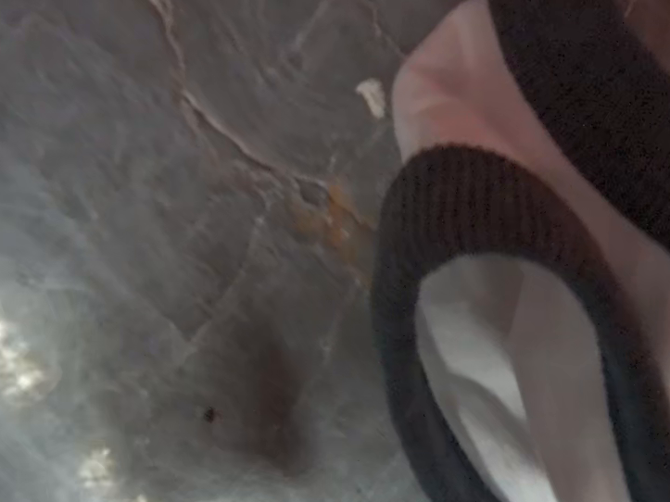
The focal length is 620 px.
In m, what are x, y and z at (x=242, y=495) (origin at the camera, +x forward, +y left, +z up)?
(0.115, 0.016, -0.042)

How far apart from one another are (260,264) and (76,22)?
0.04 m

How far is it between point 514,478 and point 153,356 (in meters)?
0.07

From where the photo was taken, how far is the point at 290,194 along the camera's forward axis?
106 millimetres

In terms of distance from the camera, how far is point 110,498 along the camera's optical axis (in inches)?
4.41

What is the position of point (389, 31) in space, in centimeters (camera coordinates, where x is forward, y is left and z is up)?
(10.3, -1.0, 3.2)

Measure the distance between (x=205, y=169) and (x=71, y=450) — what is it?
0.05 metres

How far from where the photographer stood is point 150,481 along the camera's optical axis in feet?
0.37

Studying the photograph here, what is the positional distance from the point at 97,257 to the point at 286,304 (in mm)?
29

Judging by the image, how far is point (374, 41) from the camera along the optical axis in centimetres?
10.3

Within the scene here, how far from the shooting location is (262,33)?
101mm

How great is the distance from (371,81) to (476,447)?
0.06m

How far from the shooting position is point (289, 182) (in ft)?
0.35

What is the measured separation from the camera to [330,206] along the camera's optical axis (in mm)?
107

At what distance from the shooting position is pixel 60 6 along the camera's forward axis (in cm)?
9.8

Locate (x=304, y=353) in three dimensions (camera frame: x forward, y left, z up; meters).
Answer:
(0.111, 0.004, -0.017)

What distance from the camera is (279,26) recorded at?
10.1 centimetres
